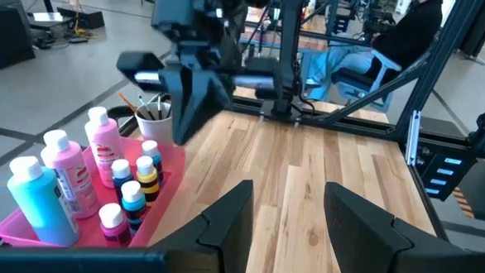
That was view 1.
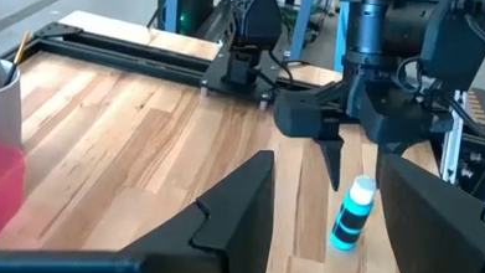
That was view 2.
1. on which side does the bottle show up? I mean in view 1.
left
